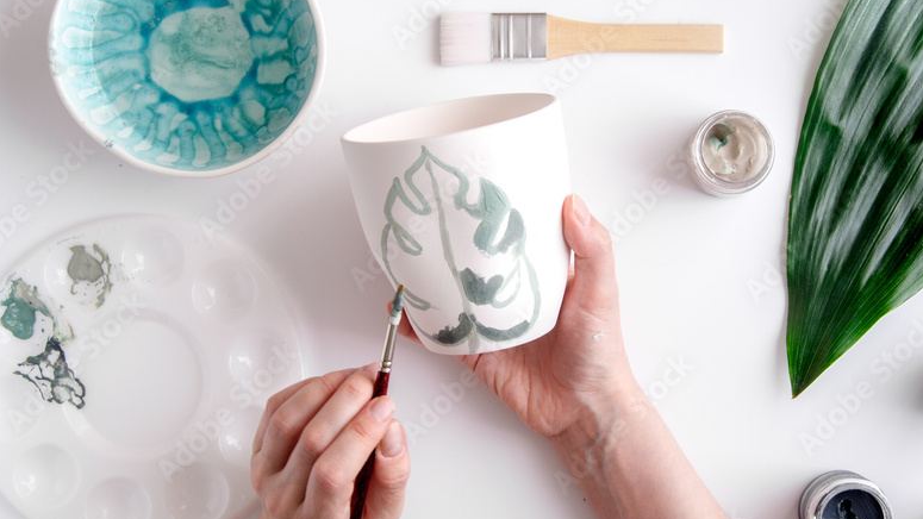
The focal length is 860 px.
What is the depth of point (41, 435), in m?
0.437
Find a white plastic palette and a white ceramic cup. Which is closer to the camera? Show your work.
White plastic palette: pixel (130, 381), depth ~ 44.2 cm
White ceramic cup: pixel (467, 216), depth ~ 32.9 cm
Compare the depths: 32.9 < 44.2
Closer to the camera: white ceramic cup
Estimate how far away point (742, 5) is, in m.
0.456
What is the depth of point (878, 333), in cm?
46.4
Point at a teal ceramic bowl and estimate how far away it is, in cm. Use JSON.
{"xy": [186, 45], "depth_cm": 43.6}
